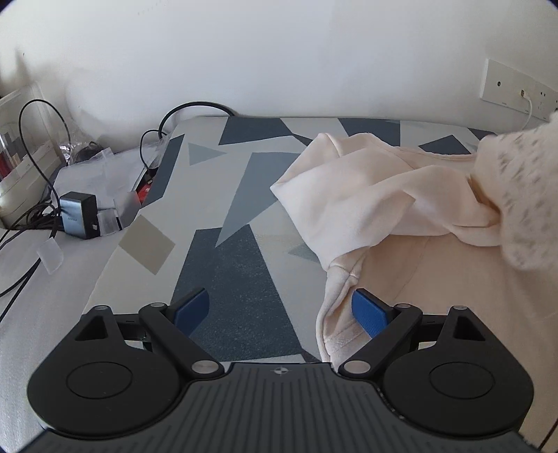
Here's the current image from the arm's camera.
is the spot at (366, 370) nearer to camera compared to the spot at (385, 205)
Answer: yes
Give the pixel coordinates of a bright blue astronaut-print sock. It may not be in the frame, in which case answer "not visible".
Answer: not visible
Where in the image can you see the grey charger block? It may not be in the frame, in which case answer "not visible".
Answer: (78, 214)
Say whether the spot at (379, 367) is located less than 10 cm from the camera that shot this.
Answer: yes
